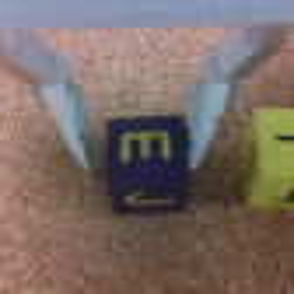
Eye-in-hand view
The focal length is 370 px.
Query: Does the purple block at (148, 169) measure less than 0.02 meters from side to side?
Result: no
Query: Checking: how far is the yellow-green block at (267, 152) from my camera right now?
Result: ~0.152 meters
